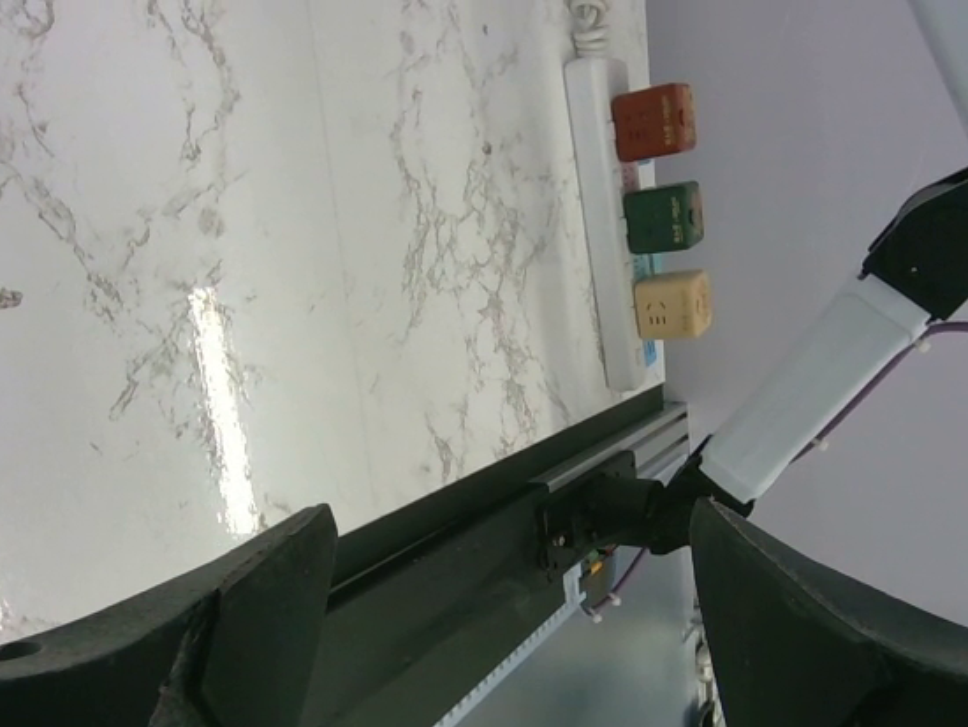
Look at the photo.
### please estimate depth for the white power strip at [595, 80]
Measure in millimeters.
594 millimeters

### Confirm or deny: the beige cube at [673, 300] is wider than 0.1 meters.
no

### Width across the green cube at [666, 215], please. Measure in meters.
0.066 meters

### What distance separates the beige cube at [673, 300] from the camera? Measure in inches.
25.5 inches

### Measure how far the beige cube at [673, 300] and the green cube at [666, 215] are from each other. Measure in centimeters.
7.7 centimeters

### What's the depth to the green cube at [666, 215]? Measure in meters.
0.623 meters

